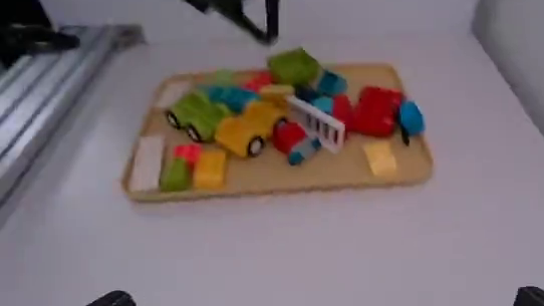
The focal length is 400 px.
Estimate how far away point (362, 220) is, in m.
0.437
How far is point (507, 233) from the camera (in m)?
0.421
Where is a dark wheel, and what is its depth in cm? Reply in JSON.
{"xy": [255, 146], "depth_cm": 50.4}
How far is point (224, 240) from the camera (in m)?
0.421
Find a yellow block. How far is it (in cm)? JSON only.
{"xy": [211, 165], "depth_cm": 47.4}
